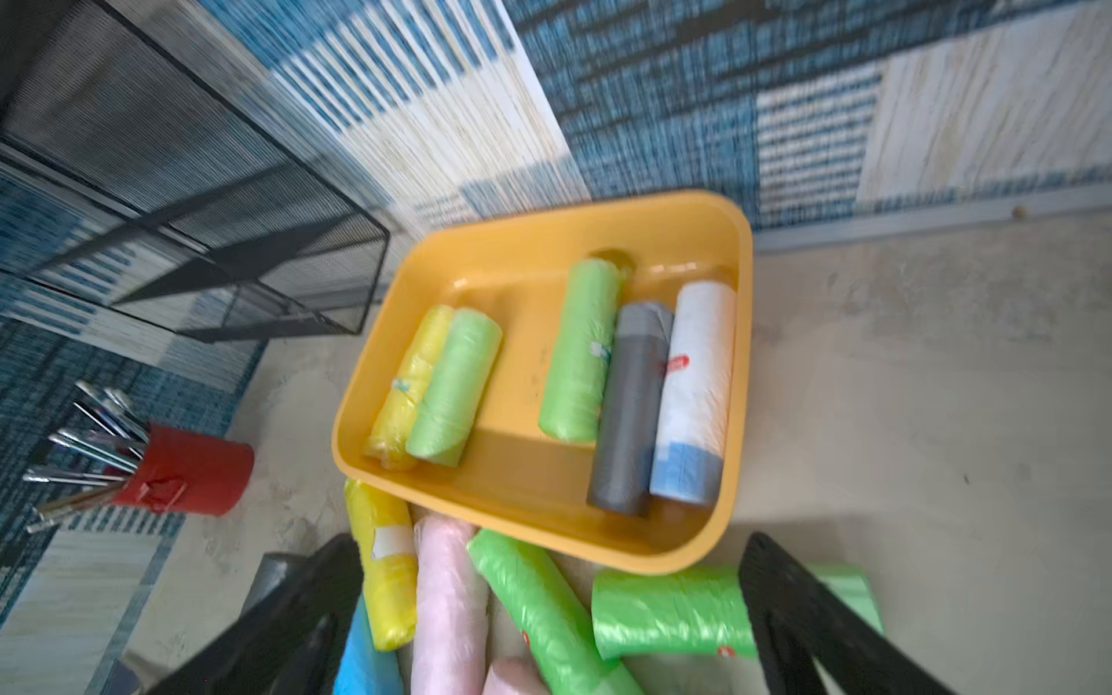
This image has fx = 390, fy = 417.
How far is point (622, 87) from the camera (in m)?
0.280
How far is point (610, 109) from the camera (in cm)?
29.6
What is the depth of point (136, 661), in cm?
47.2
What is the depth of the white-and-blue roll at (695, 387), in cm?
25.8
